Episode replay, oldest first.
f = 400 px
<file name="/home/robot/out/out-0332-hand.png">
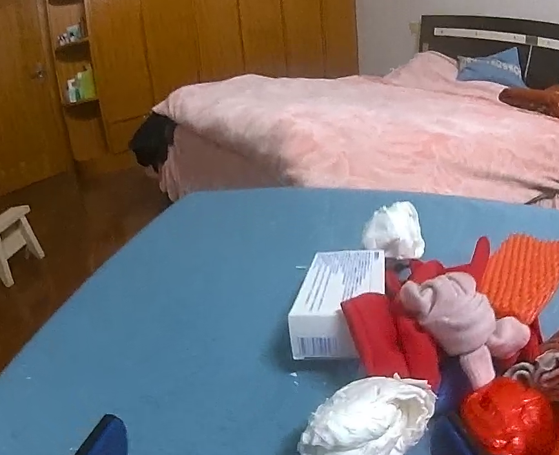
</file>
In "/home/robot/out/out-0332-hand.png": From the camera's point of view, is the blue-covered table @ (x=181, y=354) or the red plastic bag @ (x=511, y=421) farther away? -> The blue-covered table
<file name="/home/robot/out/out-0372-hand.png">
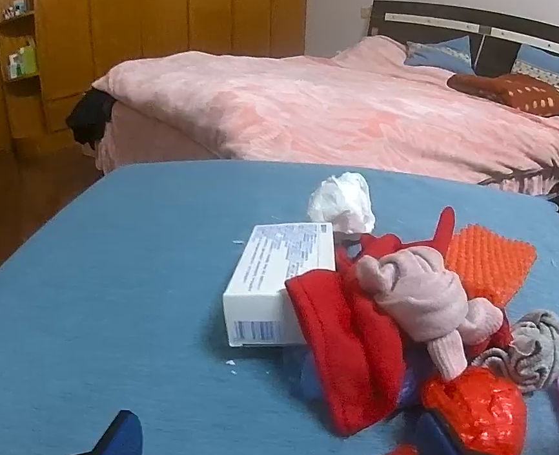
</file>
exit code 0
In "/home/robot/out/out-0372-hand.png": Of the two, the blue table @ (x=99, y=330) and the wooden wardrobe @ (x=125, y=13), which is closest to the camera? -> The blue table
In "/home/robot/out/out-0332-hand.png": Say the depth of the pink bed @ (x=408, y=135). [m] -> Approx. 0.726 m
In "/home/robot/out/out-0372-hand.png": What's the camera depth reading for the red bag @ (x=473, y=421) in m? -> Approx. 0.132 m
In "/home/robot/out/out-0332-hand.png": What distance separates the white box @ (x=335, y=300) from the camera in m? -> Approx. 0.233 m
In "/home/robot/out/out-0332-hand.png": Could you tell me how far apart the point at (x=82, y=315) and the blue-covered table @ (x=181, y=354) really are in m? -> Approx. 0.121 m
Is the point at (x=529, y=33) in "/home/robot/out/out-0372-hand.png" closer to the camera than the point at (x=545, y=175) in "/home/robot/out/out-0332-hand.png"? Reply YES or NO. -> NO
